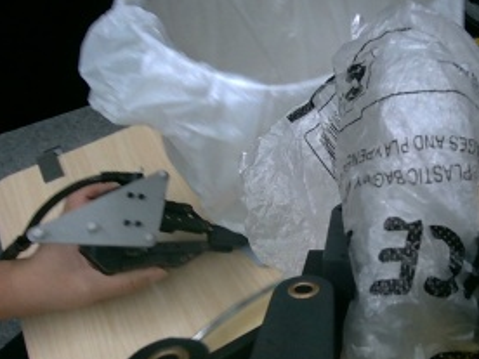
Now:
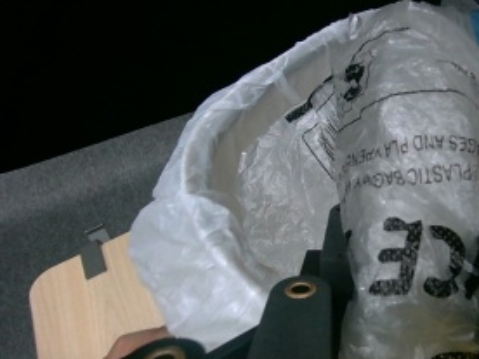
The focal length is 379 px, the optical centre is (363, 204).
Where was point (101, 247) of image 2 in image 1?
[58, 158]
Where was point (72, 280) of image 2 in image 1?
[30, 184]
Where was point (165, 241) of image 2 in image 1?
[108, 44]
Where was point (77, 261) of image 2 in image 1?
[35, 169]
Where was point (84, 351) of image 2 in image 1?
hidden
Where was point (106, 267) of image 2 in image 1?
[64, 173]
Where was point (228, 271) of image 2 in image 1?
[153, 46]
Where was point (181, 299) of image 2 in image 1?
[121, 83]
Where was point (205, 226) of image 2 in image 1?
[137, 23]
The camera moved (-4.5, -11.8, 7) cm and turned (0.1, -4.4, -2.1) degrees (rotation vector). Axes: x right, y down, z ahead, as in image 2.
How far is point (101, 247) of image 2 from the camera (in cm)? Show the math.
Match in image 1: (58, 158)
Lens distortion: small
With the camera's turn undone = (58, 158) rotated by (-0.1, 4.4, 2.1) degrees = (105, 151)
Disparity in y = 151 - 247 = -96 px
Pixels from centre = 151 - 204 = -53 px
Depth = (focal length * move down - pixels from centre * move ahead) / disparity = (379 * (-11.8) - (-53) * 7) / (-96) = (-4472.2 - (-371)) / (-96) = -4101.2 / (-96) = 42.7 cm
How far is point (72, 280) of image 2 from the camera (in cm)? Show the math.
Match in image 1: (30, 184)
Lens distortion: small
With the camera's turn undone = (30, 184) rotated by (-0.1, 4.4, 2.1) degrees = (79, 175)
Disparity in y = 175 - 280 = -105 px
Pixels from centre = 175 - 204 = -29 px
Depth = (focal length * move down - pixels from centre * move ahead) / disparity = (379 * (-11.8) - (-29) * 7) / (-105) = (-4472.2 - (-203)) / (-105) = -4269.2 / (-105) = 40.7 cm
